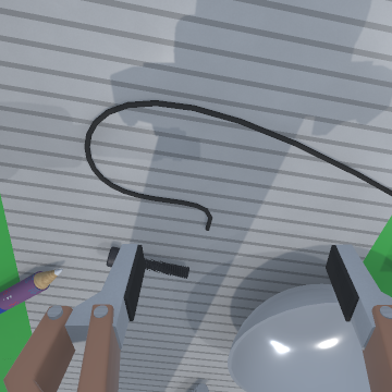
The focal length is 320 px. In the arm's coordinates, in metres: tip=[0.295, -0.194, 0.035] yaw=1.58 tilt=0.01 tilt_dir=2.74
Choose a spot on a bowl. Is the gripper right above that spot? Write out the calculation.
Bowl: at (298, 345)
Spot straight below the gripper: (227, 161)
Offset right in the picture ≈ 0.074 m
Offset up in the picture ≈ -0.200 m
Picture right, in the arm's axes = (cos(yaw), sin(yaw)) = (cos(1.58), sin(1.58)) = (-0.009, 1.000)
Picture up, in the arm's axes = (-sin(yaw), cos(yaw)) = (-1.000, -0.009)
Move = offset right · picture right + offset up · picture up = 0.074 · (-0.009, 1.000) + (-0.200) · (-1.000, -0.009) = (0.199, 0.076) m
Goal = tip + move = (0.295, -0.194) + (0.199, 0.076) = (0.494, -0.118) m
Length of the move = √(0.199² + 0.076²) = 0.213 m
Lined up (within 0.02 m)? 0.213 ≥ 0.02, so no
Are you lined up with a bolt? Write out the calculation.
Bolt: at (154, 265)
Spot straight below the gripper: (227, 161)
Offset right in the picture ≈ -0.055 m
Offset up in the picture ≈ -0.084 m
Picture right, in the arm's axes = (cos(yaw), sin(yaw)) = (cos(1.58), sin(1.58)) = (-0.009, 1.000)
Picture up, in the arm's axes = (-sin(yaw), cos(yaw)) = (-1.000, -0.009)
Move = offset right · picture right + offset up · picture up = -0.055 · (-0.009, 1.000) + (-0.084) · (-1.000, -0.009) = (0.084, -0.054) m
Goal = tip + move = (0.295, -0.194) + (0.084, -0.054) = (0.379, -0.248) m
Length of the move = √(0.084² + (-0.054)²) = 0.100 m
Lined up (within 0.02 m)? 0.100 ≥ 0.02, so no
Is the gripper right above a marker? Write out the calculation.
Marker: at (5, 300)
Spot straight below the gripper: (227, 161)
Offset right in the picture ≈ -0.179 m
Offset up in the picture ≈ -0.118 m
Picture right, in the arm's axes = (cos(yaw), sin(yaw)) = (cos(1.58), sin(1.58)) = (-0.009, 1.000)
Picture up, in the arm's axes = (-sin(yaw), cos(yaw)) = (-1.000, -0.009)
Move = offset right · picture right + offset up · picture up = -0.179 · (-0.009, 1.000) + (-0.118) · (-1.000, -0.009) = (0.120, -0.178) m
Goal = tip + move = (0.295, -0.194) + (0.120, -0.178) = (0.415, -0.372) m
Length of the move = √(0.120² + (-0.178)²) = 0.215 m
Lined up (within 0.02 m)? 0.215 ≥ 0.02, so no
